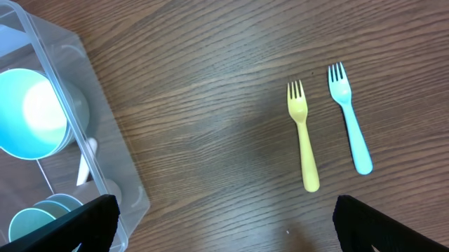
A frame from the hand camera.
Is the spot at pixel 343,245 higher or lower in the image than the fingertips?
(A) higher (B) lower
(B) lower
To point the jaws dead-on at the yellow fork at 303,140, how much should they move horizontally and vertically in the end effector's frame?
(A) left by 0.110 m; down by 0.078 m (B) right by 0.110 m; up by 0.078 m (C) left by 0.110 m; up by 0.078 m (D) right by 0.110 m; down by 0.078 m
(D) right by 0.110 m; down by 0.078 m
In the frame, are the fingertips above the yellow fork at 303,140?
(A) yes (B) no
(B) no
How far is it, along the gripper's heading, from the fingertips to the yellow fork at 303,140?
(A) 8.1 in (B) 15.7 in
(A) 8.1 in
